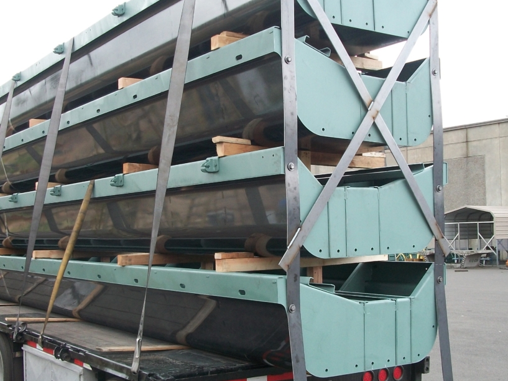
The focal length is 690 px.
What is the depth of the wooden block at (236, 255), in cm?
485.6
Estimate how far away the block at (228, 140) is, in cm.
476.1
